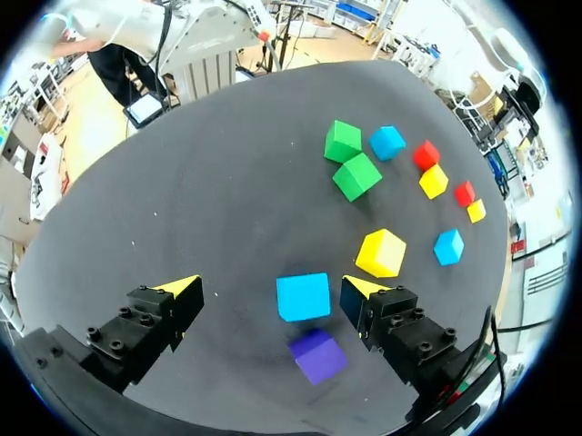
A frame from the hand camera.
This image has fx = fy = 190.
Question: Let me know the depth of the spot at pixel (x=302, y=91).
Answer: 22.6 cm

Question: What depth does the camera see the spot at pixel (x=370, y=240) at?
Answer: 15.2 cm

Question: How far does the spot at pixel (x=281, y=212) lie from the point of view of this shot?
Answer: 16.2 cm

